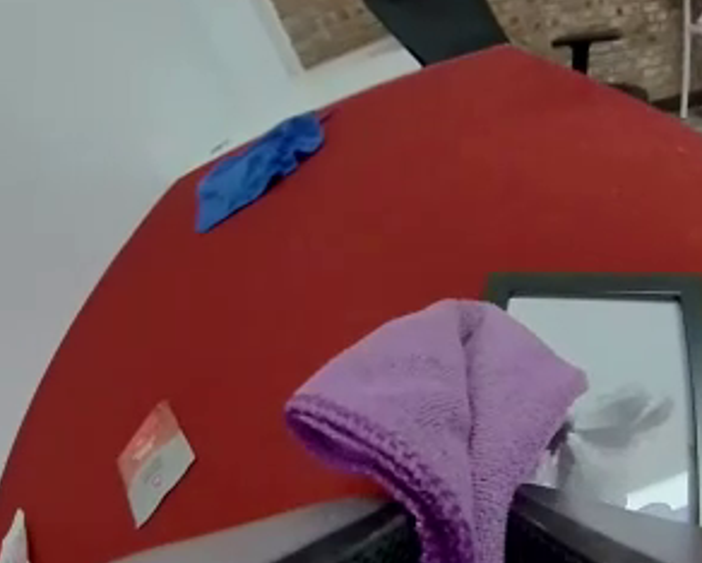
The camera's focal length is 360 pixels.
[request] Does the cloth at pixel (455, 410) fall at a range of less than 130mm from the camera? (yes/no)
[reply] Yes.
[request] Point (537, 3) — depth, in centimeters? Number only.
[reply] 135.9
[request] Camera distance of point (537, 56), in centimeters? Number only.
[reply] 51.7
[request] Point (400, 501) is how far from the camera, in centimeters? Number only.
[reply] 8.2
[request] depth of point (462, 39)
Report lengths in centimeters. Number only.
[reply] 107.8
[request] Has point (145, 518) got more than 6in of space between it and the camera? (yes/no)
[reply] Yes.
